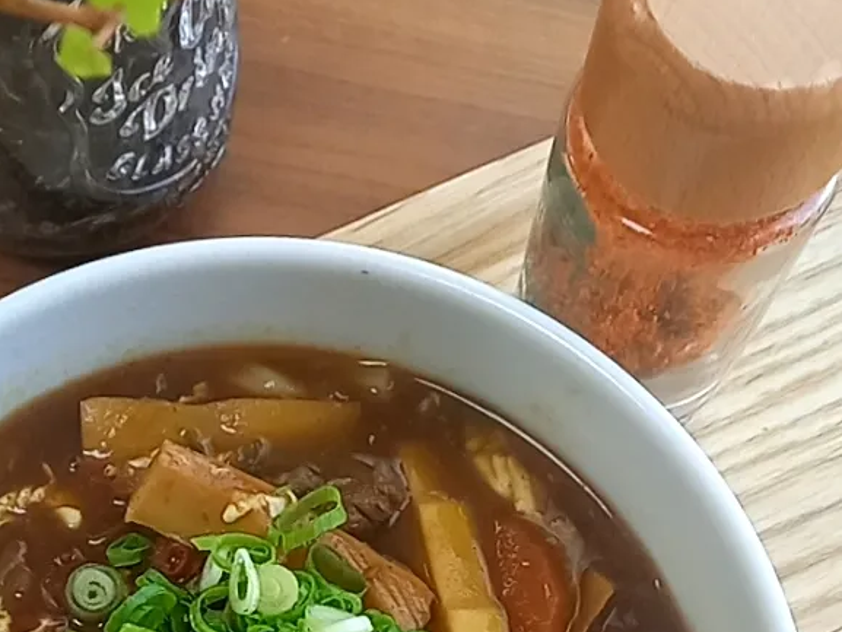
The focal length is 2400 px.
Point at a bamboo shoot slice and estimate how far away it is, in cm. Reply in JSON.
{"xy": [210, 424], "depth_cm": 43.4}
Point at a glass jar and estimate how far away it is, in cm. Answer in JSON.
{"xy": [651, 270], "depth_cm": 41.9}
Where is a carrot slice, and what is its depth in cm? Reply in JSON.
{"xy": [534, 593], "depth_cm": 43.1}
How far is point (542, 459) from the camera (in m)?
0.428
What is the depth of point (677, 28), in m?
0.371
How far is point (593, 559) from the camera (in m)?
0.428
